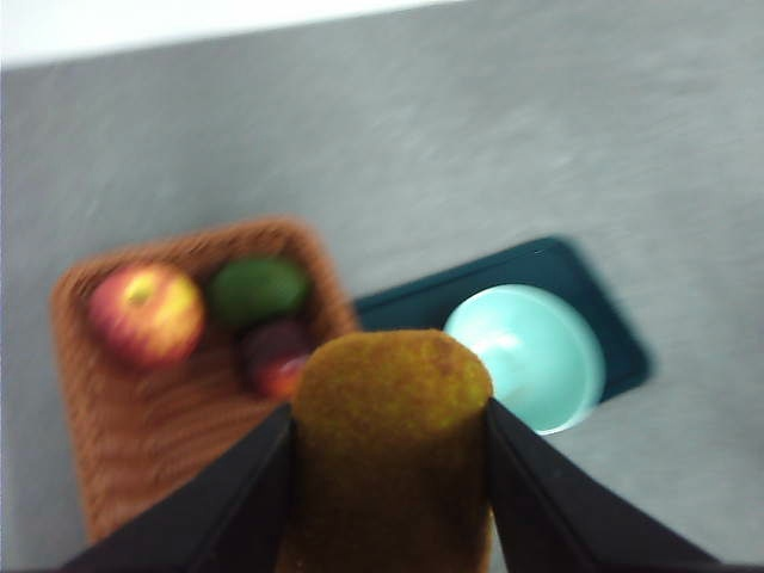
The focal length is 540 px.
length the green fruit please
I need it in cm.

I'd say 7.6 cm.

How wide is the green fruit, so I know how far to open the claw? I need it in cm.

Probably around 4.7 cm.

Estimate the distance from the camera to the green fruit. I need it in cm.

It's about 39.8 cm away.

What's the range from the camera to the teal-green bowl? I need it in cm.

Around 47.1 cm.

